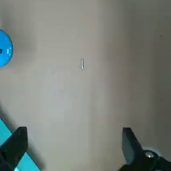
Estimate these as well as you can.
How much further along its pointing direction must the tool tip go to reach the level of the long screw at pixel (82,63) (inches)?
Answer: 17.2 in.
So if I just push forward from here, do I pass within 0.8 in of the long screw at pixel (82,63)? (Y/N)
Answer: N.
